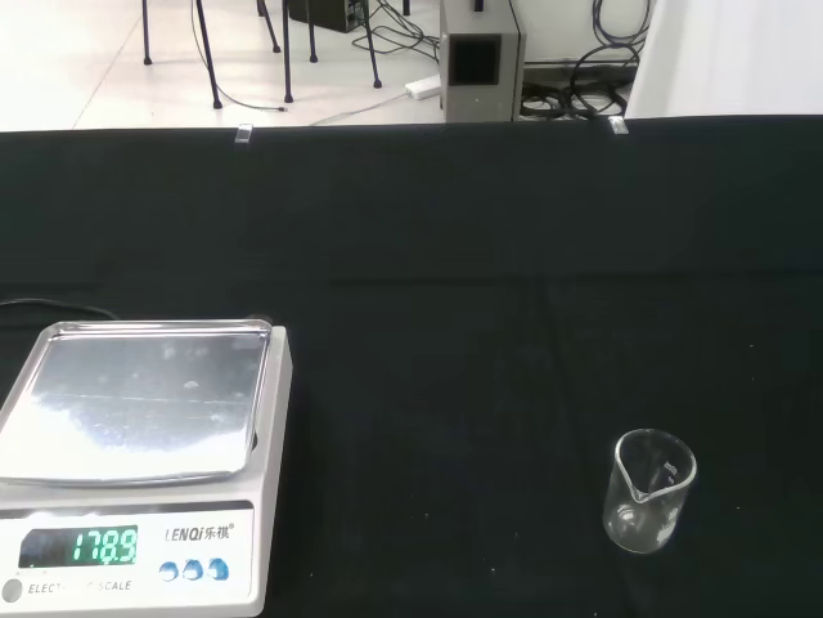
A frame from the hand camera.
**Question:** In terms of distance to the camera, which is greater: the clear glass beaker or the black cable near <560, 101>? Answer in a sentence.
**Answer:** Comparing how far the clear glass beaker and the black cable near <560, 101> are from the camera, the farther is the black cable.

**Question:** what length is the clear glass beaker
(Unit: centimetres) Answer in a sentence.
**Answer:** End to end, the clear glass beaker spans about 8.8 cm.

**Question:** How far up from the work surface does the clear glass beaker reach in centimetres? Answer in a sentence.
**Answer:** The clear glass beaker rises 7.8 cm from the work surface.

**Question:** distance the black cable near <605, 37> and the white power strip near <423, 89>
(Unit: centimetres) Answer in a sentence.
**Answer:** The black cable near <605, 37> and the white power strip near <423, 89> are 58.5 cm apart.

